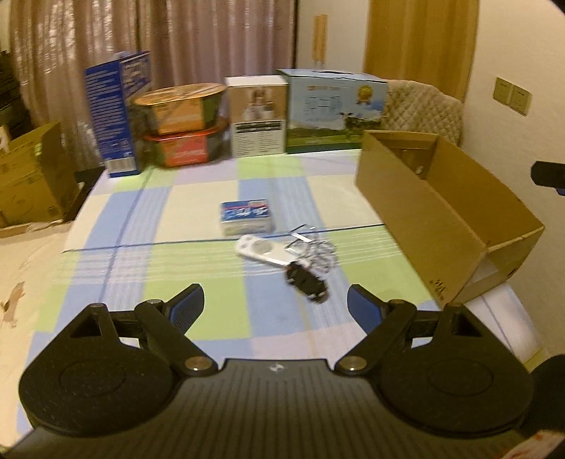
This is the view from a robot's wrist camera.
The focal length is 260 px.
Query: The white remote is bigger than the tall blue box seen at [114, 83] in real life: true or false?
Result: false
Query: Hit the tall blue box seen at [114, 83] from its left side, as seen in the image: would it move toward the picture's middle?
Result: yes
Query: Which half of the photo, left or right, would you crop off to get rid of the tall blue box seen at [114, 83]?
Result: left
